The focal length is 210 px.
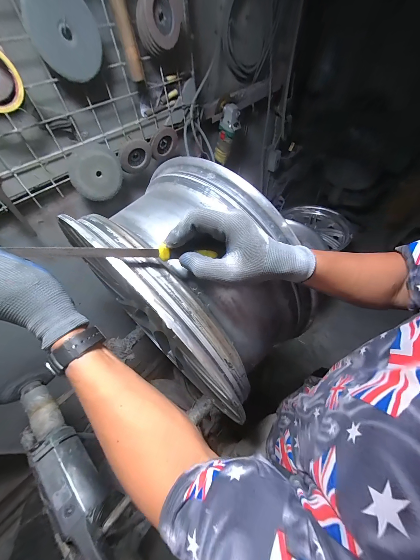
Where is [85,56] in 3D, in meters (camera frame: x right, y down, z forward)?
(-0.235, -0.420, 0.398)

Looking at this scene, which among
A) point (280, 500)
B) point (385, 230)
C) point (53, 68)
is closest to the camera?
point (280, 500)

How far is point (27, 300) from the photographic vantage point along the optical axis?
21.7 cm

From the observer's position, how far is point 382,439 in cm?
15.5

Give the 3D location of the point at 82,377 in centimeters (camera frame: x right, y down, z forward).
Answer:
(-13.2, 10.1, 21.9)

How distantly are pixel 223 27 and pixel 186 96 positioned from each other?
303 millimetres

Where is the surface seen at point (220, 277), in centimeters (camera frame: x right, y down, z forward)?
(1.1, -0.3, 23.1)

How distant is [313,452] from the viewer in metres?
0.233

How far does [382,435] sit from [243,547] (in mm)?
122

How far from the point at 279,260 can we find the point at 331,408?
19.2cm

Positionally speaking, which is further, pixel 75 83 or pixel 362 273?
pixel 75 83

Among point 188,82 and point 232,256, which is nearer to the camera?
point 232,256

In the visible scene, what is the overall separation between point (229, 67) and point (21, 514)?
1947 millimetres

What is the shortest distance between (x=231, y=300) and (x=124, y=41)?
56.2 cm

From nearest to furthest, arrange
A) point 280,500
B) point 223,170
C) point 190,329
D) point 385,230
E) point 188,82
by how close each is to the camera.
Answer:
point 280,500 < point 190,329 < point 223,170 < point 188,82 < point 385,230

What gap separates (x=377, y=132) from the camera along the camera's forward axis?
1160 mm

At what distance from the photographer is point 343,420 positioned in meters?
0.210

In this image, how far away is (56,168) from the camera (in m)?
0.468

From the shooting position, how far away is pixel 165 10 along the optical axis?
0.431m

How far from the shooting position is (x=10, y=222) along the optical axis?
48.0cm

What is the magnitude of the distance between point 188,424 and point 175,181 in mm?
372

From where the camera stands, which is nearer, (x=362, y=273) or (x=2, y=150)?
(x=362, y=273)

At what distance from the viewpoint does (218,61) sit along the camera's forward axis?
0.716 metres
